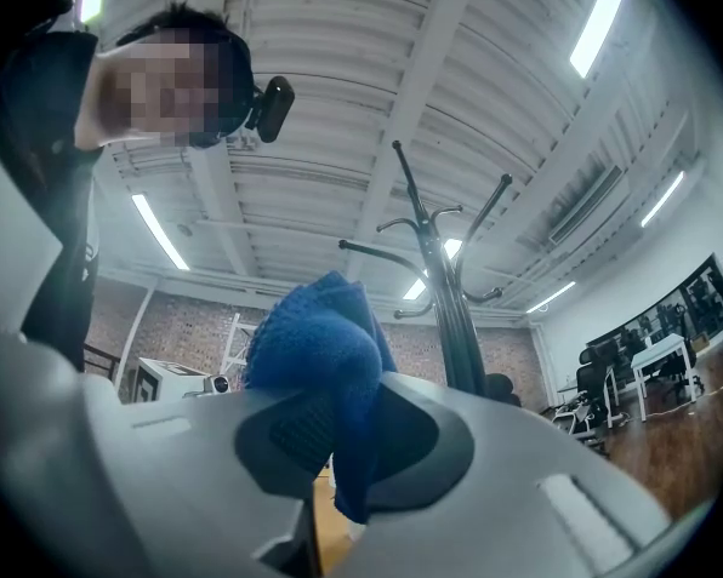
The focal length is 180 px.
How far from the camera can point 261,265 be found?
9.127 feet

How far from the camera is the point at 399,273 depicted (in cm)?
289.4

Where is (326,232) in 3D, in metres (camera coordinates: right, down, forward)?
(-0.440, -0.724, 2.240)

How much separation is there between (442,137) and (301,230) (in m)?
1.863

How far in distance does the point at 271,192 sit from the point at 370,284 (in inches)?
81.15

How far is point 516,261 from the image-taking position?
8.459ft

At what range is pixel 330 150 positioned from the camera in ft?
4.592

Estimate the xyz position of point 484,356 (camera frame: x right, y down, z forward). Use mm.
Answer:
(2540, 1425, 3275)

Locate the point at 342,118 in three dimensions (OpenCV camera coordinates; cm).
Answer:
(-15.4, -140.2, 115.8)

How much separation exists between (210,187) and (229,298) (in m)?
2.006

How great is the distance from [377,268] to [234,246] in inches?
78.55

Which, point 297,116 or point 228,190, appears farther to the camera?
point 228,190

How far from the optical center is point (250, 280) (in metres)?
2.463

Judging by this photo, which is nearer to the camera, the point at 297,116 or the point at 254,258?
the point at 297,116

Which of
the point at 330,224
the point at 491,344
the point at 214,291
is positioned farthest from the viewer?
the point at 491,344

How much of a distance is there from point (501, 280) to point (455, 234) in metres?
1.818

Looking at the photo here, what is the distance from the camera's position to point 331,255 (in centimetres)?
259.4

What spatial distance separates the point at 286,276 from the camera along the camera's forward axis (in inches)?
119.61

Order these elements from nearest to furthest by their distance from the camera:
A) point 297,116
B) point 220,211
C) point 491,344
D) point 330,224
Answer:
point 297,116 < point 220,211 < point 330,224 < point 491,344

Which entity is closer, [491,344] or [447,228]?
[447,228]

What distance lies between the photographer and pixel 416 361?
296.2 cm

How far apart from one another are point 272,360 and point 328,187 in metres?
1.992

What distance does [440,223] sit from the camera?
2071 mm
